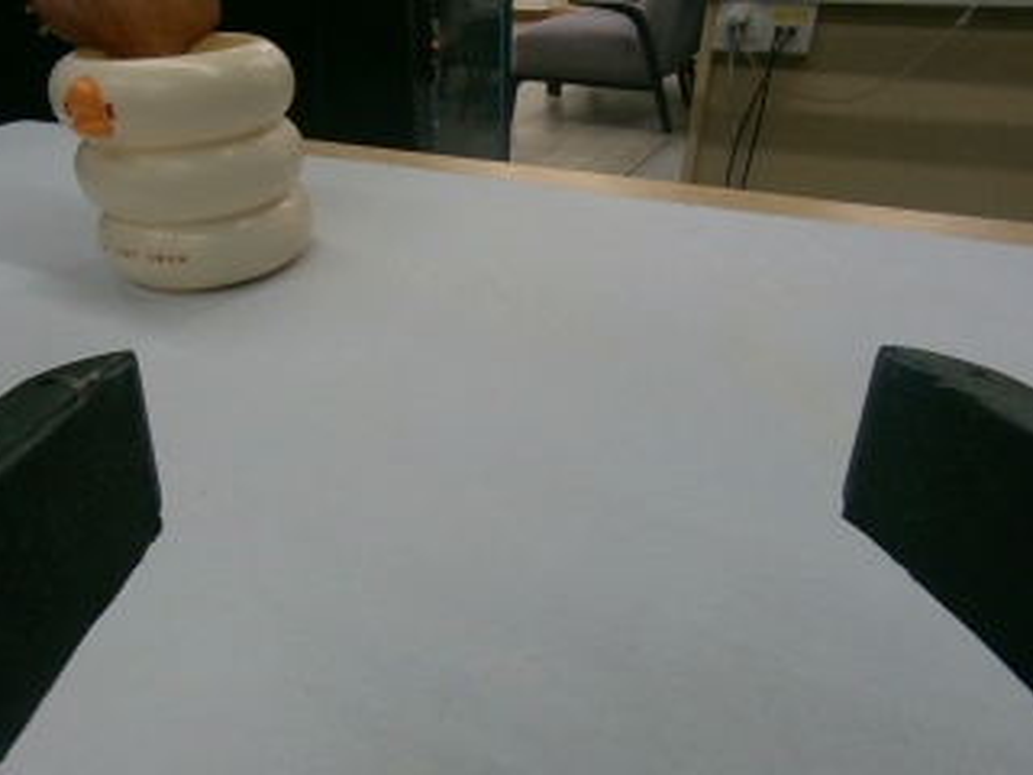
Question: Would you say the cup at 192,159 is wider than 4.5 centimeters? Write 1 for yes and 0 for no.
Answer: 1

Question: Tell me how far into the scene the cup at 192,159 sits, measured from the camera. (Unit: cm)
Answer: 29.2

